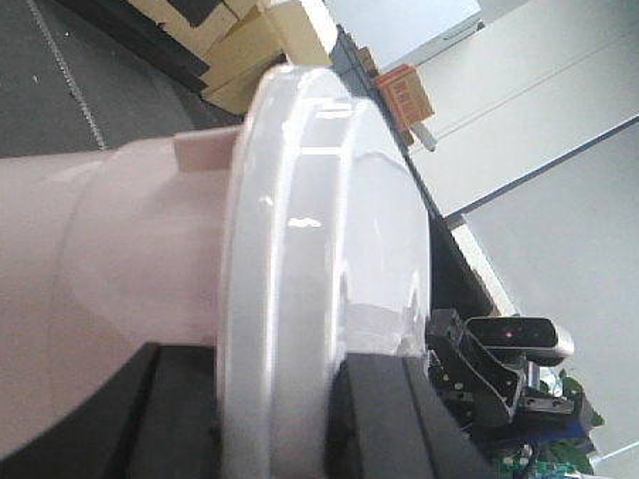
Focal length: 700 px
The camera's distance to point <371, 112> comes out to 138 millimetres.
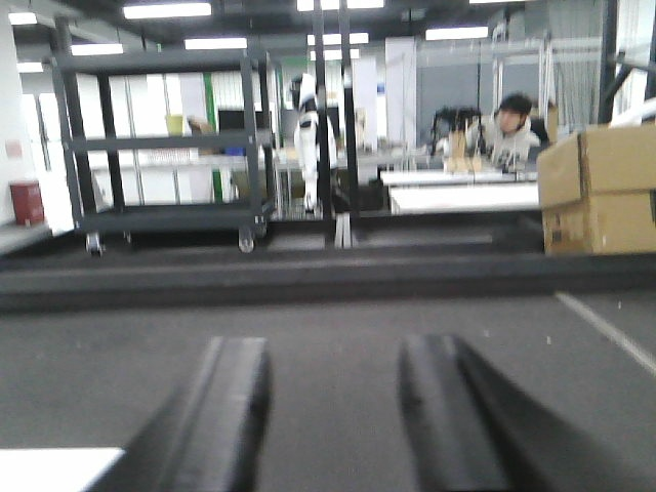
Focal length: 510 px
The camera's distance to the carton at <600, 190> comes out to 1078 millimetres.
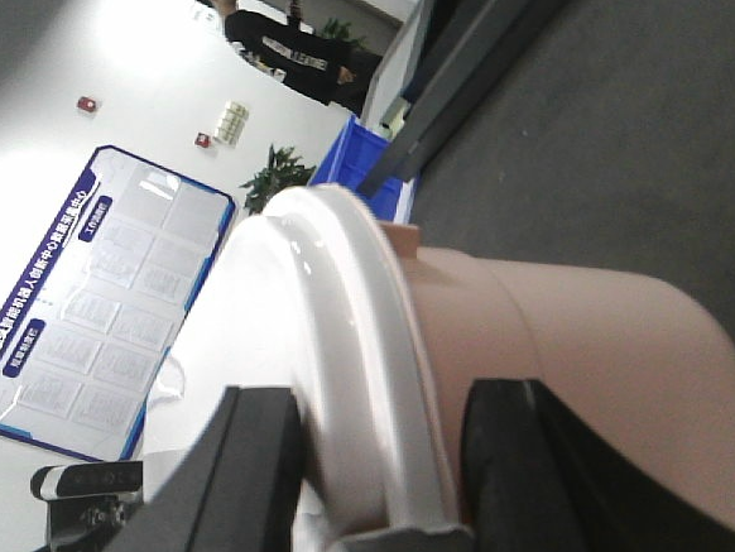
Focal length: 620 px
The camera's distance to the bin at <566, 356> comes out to 150 millimetres.
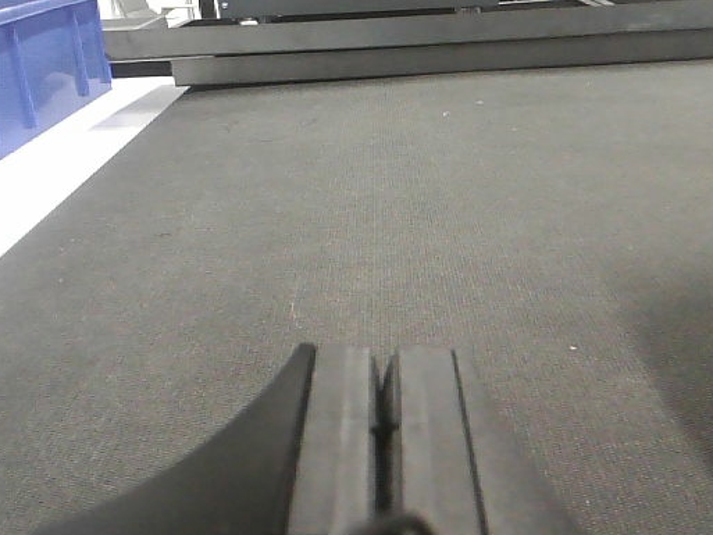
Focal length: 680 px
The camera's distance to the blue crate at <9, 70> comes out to 806 millimetres.
